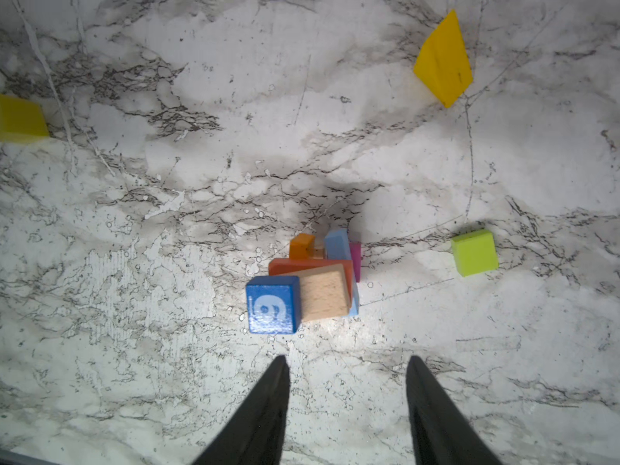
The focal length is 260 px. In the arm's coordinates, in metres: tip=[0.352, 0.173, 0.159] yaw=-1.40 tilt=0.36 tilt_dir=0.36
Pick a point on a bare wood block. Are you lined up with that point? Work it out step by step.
Bare wood block: at (324, 295)
Where the gripper would land: (355, 286)
Gap right in the image ≈ -0.020 m
Gap up in the image ≈ -0.002 m
Image right, in the arm's axes = (cos(yaw), sin(yaw)) = (cos(-1.40), sin(-1.40)) = (0.170, -0.985)
Image up, in the arm's axes = (-sin(yaw), cos(yaw)) = (0.985, 0.170)
Move = gap right * image right + gap up * image up = -0.020 * (0.170, -0.985) + (-0.002) * (0.985, 0.170) = (-0.005, 0.019) m
Target = tip + move = (0.352, 0.173) + (-0.005, 0.019) = (0.347, 0.192) m
Length of the move = sqrt((-0.005)^2 + 0.019^2) = 0.01965 m
Lined up (within 0.02 m)? 0.01965 < 0.02, so yes
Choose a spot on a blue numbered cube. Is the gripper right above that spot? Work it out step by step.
Blue numbered cube: at (273, 304)
Where the gripper would land: (355, 286)
Gap right in the image ≈ -0.048 m
Gap up in the image ≈ -0.003 m
Image right, in the arm's axes = (cos(yaw), sin(yaw)) = (cos(-1.40), sin(-1.40)) = (0.170, -0.985)
Image up, in the arm's axes = (-sin(yaw), cos(yaw)) = (0.985, 0.170)
Move = gap right * image right + gap up * image up = -0.048 * (0.170, -0.985) + (-0.003) * (0.985, 0.170) = (-0.011, 0.047) m
Target = tip + move = (0.352, 0.173) + (-0.011, 0.047) = (0.341, 0.220) m
Length of the move = sqrt((-0.011)^2 + 0.047^2) = 0.048 m
Lined up (within 0.02 m)? 0.048 >= 0.02, so no
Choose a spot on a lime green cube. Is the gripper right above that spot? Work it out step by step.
Lime green cube: at (474, 253)
Where the gripper would land: (355, 286)
Gap right in the image ≈ 0.098 m
Gap up in the image ≈ 0.013 m
Image right, in the arm's axes = (cos(yaw), sin(yaw)) = (cos(-1.40), sin(-1.40)) = (0.170, -0.985)
Image up, in the arm's axes = (-sin(yaw), cos(yaw)) = (0.985, 0.170)
Move = gap right * image right + gap up * image up = 0.098 * (0.170, -0.985) + 0.013 * (0.985, 0.170) = (0.029, -0.094) m
Target = tip + move = (0.352, 0.173) + (0.029, -0.094) = (0.381, 0.079) m
Length of the move = sqrt(0.029^2 + (-0.094)^2) = 0.098 m
Lined up (within 0.02 m)? 0.098 >= 0.02, so no
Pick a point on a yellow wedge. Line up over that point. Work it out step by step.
Yellow wedge: at (444, 60)
Where the gripper would land: (355, 286)
Gap right in the image ≈ 0.063 m
Gap up in the image ≈ 0.147 m
Image right, in the arm's axes = (cos(yaw), sin(yaw)) = (cos(-1.40), sin(-1.40)) = (0.170, -0.985)
Image up, in the arm's axes = (-sin(yaw), cos(yaw)) = (0.985, 0.170)
Move = gap right * image right + gap up * image up = 0.063 * (0.170, -0.985) + 0.147 * (0.985, 0.170) = (0.156, -0.037) m
Target = tip + move = (0.352, 0.173) + (0.156, -0.037) = (0.508, 0.136) m
Length of the move = sqrt(0.156^2 + (-0.037)^2) = 0.160 m
Lined up before the move (within 0.02 m)? 0.160 >= 0.02, so no
